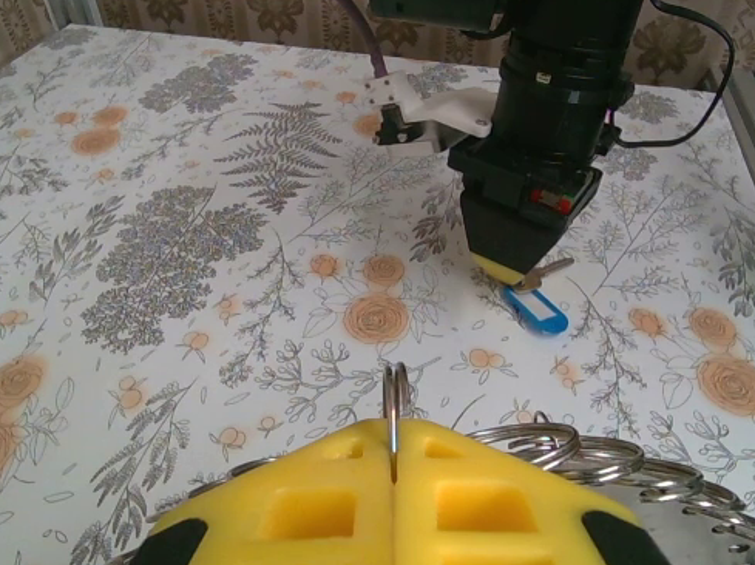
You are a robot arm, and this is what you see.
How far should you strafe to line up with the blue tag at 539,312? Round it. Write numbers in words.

Right by four inches.

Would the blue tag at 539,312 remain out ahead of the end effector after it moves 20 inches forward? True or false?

False.

